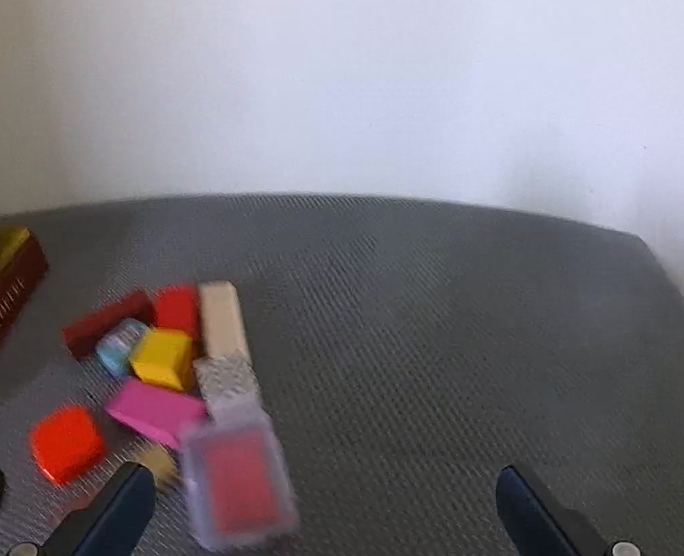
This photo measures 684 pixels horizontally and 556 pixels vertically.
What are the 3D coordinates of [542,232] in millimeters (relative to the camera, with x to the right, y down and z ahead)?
(231, -58, 442)

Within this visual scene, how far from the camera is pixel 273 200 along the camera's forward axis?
1.536 ft

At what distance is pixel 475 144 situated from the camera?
0.431 metres

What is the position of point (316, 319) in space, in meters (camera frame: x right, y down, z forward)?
(-0.020, 0.032, 0.322)

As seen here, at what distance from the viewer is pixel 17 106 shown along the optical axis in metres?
0.386

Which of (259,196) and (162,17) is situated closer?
(162,17)

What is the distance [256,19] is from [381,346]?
330 millimetres

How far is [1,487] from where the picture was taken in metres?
0.186

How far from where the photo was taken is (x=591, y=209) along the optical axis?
0.460 m

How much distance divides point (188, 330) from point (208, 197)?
0.786 ft

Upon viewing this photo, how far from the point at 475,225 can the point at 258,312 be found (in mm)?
256

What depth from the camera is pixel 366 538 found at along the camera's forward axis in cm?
18.8

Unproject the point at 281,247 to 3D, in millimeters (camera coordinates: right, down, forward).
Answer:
(-58, -30, 397)

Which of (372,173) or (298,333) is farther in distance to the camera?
(372,173)

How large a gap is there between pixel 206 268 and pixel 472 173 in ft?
1.004

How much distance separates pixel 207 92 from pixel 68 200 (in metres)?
0.264

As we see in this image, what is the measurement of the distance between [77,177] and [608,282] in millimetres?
643

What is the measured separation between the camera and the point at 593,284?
37.2cm

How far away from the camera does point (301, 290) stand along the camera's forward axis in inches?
13.68

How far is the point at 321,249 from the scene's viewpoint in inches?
15.54
